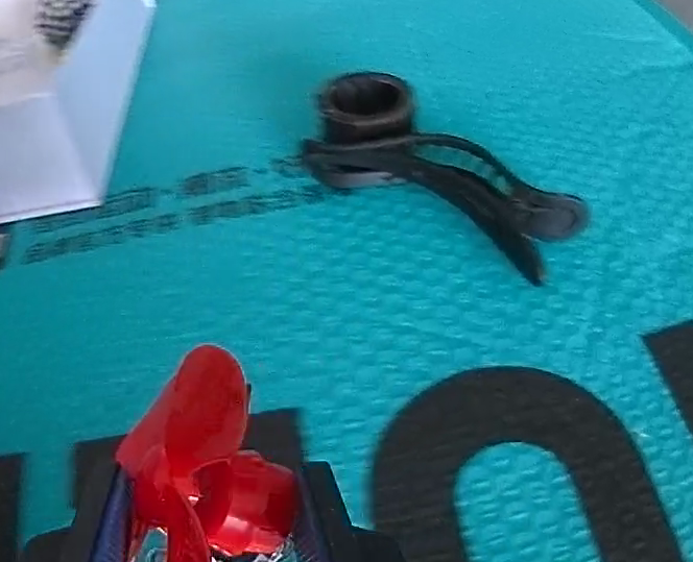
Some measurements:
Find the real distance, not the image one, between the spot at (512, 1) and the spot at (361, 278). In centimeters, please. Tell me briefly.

I'd say 23.3 centimetres.

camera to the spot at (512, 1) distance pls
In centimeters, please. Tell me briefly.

Somewhere near 35.0 centimetres.

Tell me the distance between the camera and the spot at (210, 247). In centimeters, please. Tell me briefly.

23.4 centimetres, roughly.

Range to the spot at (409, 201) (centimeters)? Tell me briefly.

The spot at (409, 201) sits about 24.5 centimetres away.

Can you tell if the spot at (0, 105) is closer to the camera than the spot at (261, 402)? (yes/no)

no

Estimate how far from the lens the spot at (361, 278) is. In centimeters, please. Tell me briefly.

It's 21.8 centimetres away.

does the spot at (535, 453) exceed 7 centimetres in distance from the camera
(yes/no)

yes

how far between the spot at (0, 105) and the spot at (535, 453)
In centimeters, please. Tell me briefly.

About 22.5 centimetres.

